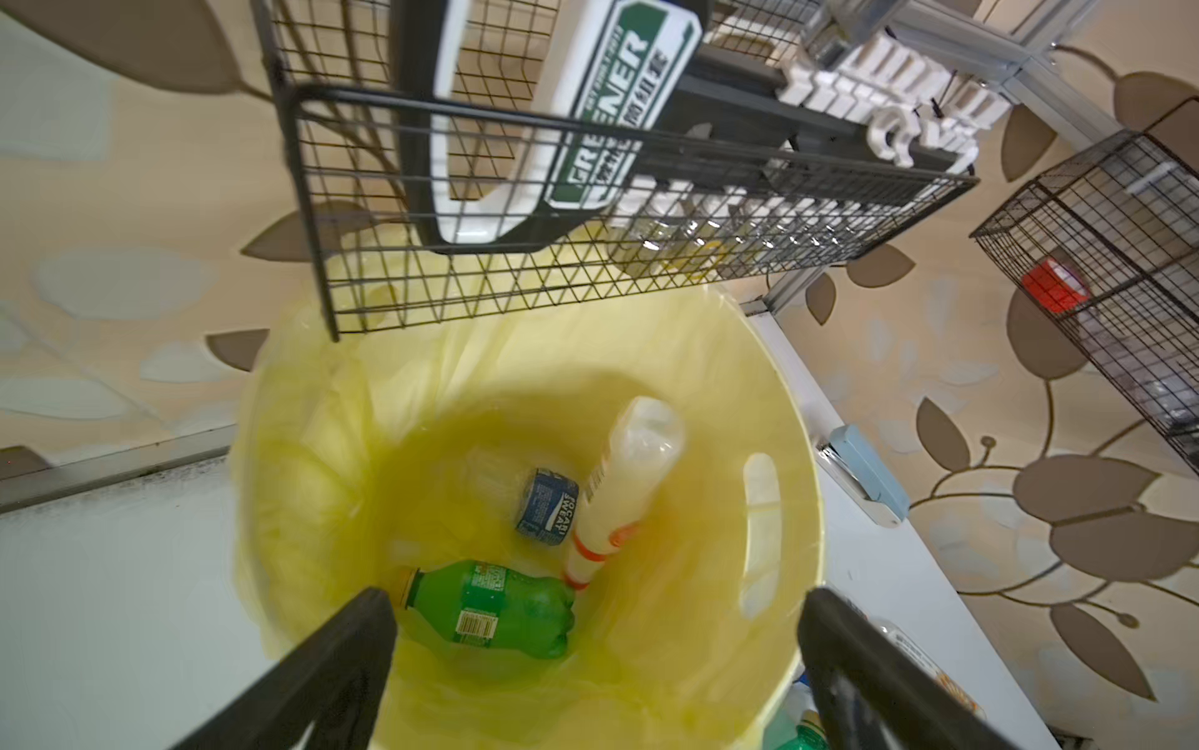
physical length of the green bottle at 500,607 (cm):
13.4
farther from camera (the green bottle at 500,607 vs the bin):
green bottle
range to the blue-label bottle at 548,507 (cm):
37.3
